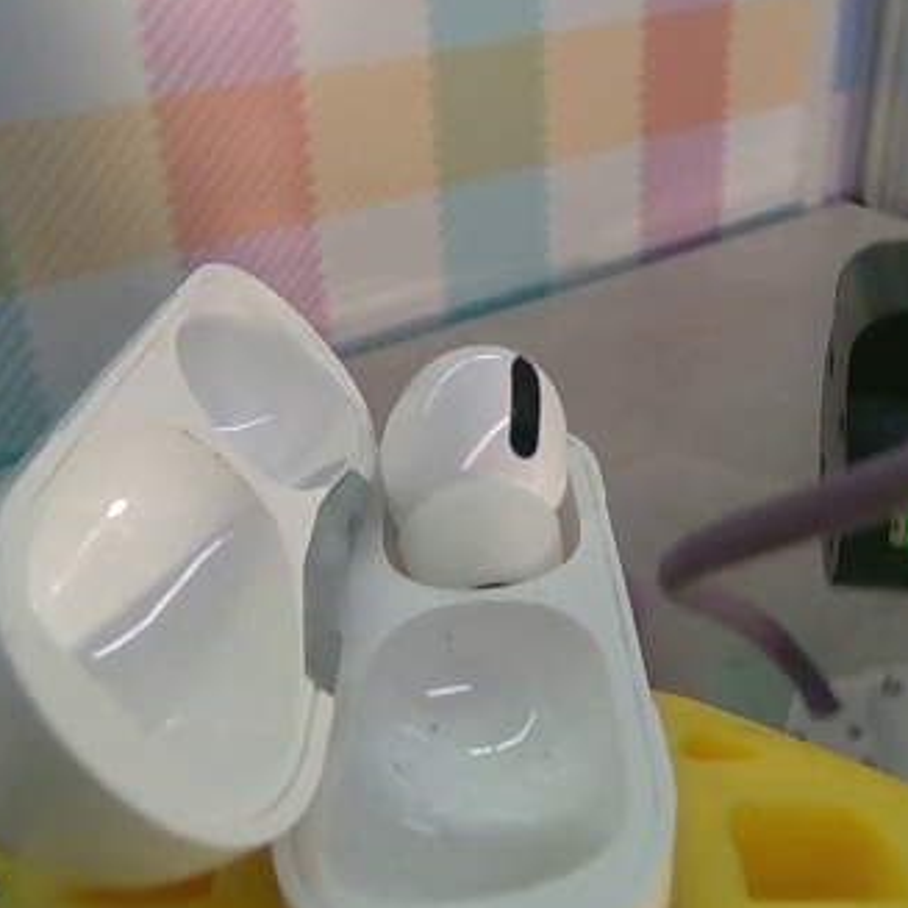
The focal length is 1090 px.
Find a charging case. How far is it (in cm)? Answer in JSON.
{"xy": [181, 667], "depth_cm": 5.8}
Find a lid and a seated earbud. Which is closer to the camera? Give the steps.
Lid: at (131, 723), depth ≈ 5.2 cm
Seated earbud: at (478, 426), depth ≈ 8.4 cm
Depths: 5.2 < 8.4
Answer: lid
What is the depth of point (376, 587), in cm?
7.6
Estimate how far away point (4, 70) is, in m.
0.532
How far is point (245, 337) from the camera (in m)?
0.090
